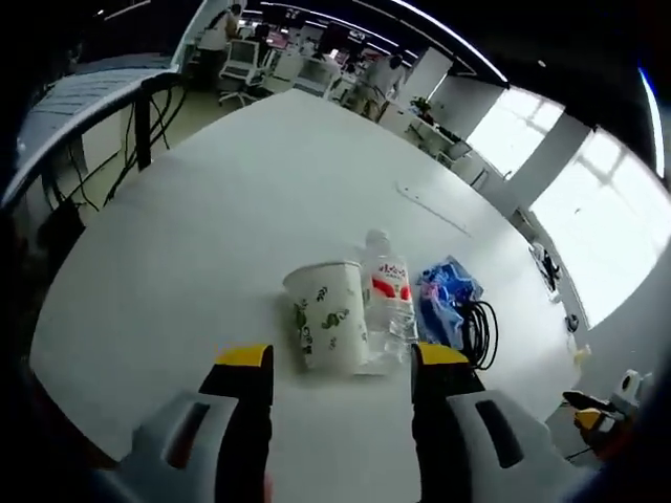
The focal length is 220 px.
Input: Estimate the camera's range to pixel (x=398, y=156). Report lengths in cm.
Output: 69.6cm.
Input: Assess if pixel (x=475, y=357) is at a larger distance from the camera than pixel (x=468, y=154). (yes/no)
Output: No.
Input: Determine whether pixel (x=477, y=150) is positioned farther from the camera than pixel (x=403, y=154). (yes/no)
Output: Yes.
Input: Out of pixel (x=245, y=92) and pixel (x=282, y=168), which is closer in?
Output: Pixel (x=282, y=168).
Input: Quick check: how far is pixel (x=403, y=154) from pixel (x=398, y=156) in cm?
Output: 6.5cm.
